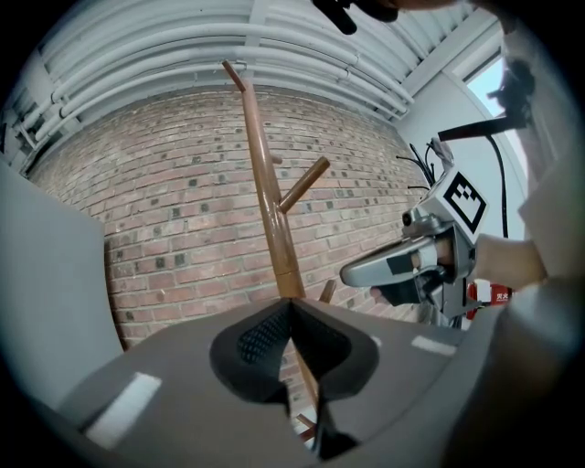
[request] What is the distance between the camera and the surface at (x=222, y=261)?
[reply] Maybe 447 mm.
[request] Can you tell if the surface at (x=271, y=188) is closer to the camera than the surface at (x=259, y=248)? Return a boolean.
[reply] true
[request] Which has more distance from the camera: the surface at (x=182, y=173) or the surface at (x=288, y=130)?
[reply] That's the surface at (x=288, y=130).
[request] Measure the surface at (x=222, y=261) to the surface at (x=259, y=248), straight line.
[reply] The distance is about 139 mm.
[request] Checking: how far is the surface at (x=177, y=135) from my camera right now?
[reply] About 487 mm.
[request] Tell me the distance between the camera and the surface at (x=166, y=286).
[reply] Looks like 365 mm.
